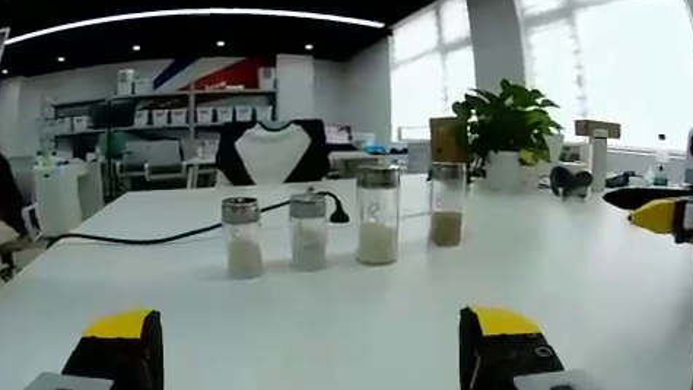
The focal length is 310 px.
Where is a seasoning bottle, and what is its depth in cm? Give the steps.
Pixel: (308, 206)
Opposite edges: (290, 233), (326, 231)
Size in pixels = √((326 - 290)² + (233 - 231)²) = 36 px
True size ≈ 4.3 cm
Distance from the camera = focal length · true size / size in pixels = 310 · 4.3 / 36 = 37.0 cm
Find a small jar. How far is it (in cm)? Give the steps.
Pixel: (380, 181)
Opposite edges: (377, 263), (379, 167)
Size in pixels = √((379 - 377)² + (263 - 167)²) = 96 px
True size ≈ 12.0 cm
Distance from the camera = focal length · true size / size in pixels = 310 · 12.0 / 96 = 38.8 cm
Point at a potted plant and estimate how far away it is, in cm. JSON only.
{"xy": [505, 129], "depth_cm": 83.0}
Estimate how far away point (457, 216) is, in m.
0.42
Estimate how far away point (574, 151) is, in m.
1.33
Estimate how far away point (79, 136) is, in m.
3.98
